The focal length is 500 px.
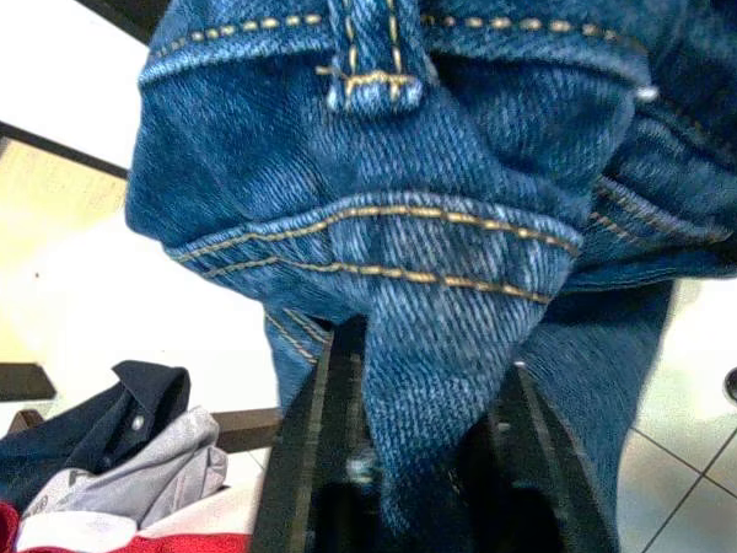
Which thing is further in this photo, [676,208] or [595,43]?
[676,208]

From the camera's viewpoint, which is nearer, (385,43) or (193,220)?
(385,43)

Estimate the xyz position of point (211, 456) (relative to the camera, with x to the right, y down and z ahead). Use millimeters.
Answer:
(-138, 157, 436)

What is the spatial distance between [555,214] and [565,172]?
0.037ft

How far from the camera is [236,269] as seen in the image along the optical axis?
0.355ft

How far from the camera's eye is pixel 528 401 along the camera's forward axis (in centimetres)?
7.5

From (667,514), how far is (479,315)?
834mm

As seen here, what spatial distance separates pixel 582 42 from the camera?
0.07 meters

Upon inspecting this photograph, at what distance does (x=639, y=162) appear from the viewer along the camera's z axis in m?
0.10

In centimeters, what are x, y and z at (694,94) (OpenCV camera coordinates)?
(6.3, -3.6, 9.7)

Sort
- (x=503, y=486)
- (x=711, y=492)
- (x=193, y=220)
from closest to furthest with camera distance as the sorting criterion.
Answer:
(x=503, y=486), (x=193, y=220), (x=711, y=492)

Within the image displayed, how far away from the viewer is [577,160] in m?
0.07

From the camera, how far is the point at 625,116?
2.95 inches

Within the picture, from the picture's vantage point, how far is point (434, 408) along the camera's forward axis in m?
0.07

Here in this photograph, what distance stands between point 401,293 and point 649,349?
90 millimetres

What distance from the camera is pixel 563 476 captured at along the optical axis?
65mm

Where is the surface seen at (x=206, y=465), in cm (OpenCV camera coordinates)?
(-14.0, 16.2, 42.8)

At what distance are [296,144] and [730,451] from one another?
83.9 centimetres

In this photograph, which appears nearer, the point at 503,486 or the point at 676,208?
the point at 503,486

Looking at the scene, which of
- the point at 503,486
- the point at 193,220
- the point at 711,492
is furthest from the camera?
the point at 711,492

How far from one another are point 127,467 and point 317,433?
389mm

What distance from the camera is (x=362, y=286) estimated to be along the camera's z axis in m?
0.07
